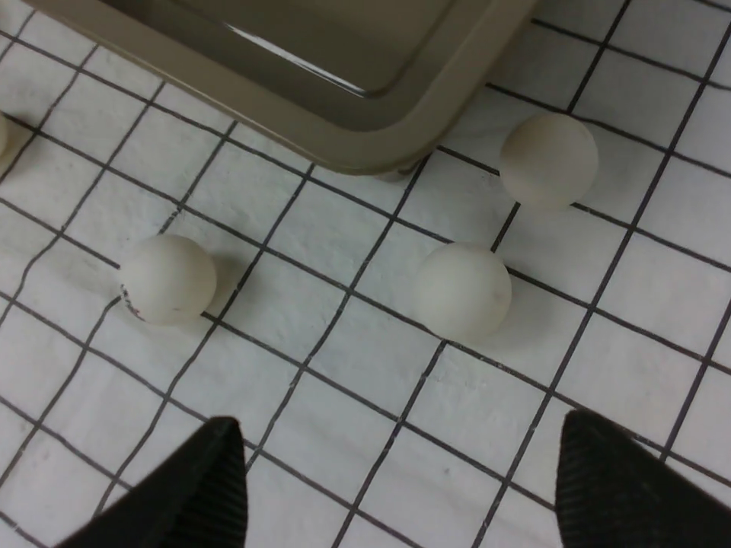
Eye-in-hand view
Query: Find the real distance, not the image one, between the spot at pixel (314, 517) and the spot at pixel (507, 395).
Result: 9.3 cm
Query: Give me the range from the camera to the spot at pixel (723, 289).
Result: 28.5 cm
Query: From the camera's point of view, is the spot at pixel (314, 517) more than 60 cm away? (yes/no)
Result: no
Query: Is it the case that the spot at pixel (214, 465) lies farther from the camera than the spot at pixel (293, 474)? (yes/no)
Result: no
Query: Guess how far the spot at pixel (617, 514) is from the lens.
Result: 9.1 cm
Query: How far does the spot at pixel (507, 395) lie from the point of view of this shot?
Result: 28.2 cm
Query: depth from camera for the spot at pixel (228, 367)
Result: 30.3 cm
